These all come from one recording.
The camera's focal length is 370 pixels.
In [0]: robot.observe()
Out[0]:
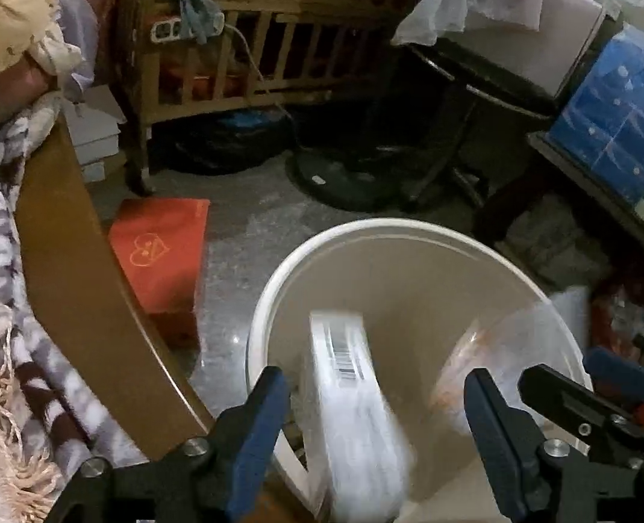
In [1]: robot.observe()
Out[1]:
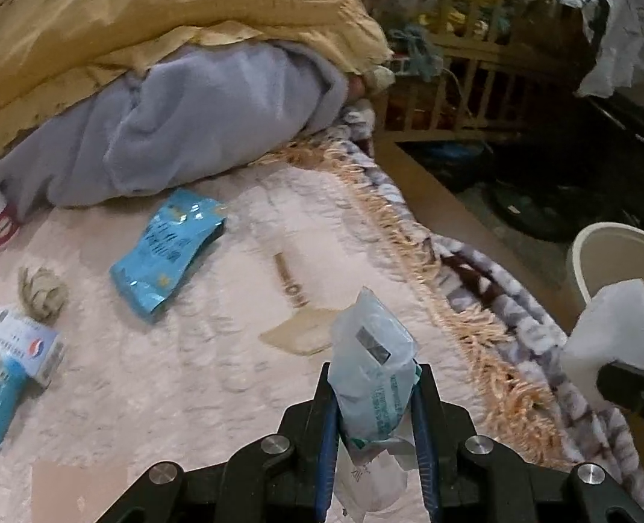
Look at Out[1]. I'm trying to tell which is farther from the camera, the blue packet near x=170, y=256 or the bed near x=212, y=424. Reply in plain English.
Out of the blue packet near x=170, y=256 and the bed near x=212, y=424, the one further from the camera is the blue packet.
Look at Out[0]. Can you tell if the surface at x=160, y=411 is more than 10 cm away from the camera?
yes
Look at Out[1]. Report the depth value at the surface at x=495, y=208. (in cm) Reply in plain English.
The camera is separated from the surface at x=495, y=208 by 115.4 cm.
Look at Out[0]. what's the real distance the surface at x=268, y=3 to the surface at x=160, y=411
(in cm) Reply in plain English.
Measured in 3D, the distance from the surface at x=268, y=3 to the surface at x=160, y=411 is 92.5 cm.
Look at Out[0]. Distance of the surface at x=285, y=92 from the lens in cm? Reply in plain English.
As far as I can tell, the surface at x=285, y=92 is 101.2 cm from the camera.
